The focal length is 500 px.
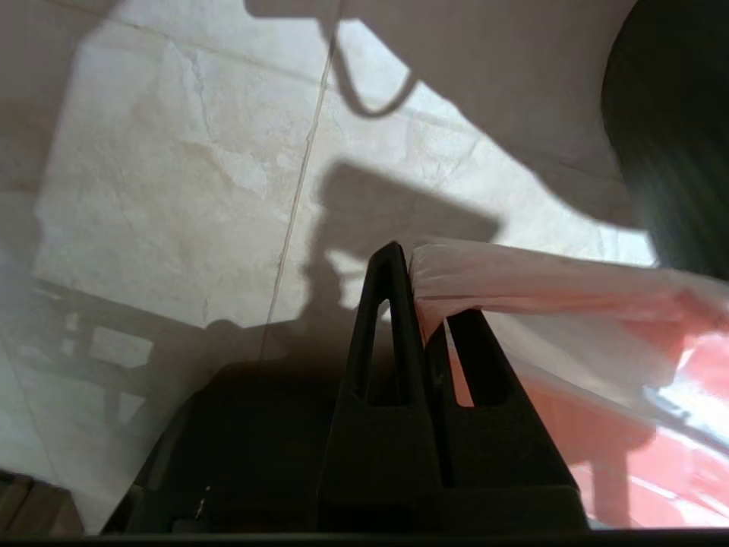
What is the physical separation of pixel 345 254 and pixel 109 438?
53.6 centimetres

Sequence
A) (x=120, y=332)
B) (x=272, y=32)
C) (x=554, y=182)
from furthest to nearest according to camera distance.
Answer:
(x=120, y=332) → (x=554, y=182) → (x=272, y=32)

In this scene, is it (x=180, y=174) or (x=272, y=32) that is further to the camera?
(x=180, y=174)

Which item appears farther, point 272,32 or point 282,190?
point 282,190

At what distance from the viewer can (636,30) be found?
0.899 ft

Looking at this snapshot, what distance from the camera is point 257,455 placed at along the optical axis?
424 millimetres

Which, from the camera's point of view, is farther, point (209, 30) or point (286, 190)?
point (286, 190)

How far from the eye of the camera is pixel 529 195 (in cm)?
37.3

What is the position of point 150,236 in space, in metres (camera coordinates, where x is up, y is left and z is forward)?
(0.033, 0.195, 0.447)

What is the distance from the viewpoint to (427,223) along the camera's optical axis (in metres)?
0.403

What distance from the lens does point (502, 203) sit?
0.382 meters

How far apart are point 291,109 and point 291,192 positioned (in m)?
0.071

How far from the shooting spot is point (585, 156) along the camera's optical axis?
0.346 metres

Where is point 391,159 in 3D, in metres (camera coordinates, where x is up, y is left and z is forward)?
(0.085, -0.020, 0.367)

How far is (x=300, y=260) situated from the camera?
447mm

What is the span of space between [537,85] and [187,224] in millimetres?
302

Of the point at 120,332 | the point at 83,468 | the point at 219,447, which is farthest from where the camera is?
the point at 83,468

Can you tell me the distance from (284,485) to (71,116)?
32.9 centimetres

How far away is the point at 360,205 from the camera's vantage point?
1.310 ft

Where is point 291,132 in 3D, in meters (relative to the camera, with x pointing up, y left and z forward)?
(0.104, 0.054, 0.363)

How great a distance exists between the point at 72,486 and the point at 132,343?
50.1 cm

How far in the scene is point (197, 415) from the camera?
50.6cm

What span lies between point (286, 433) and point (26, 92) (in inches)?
13.71
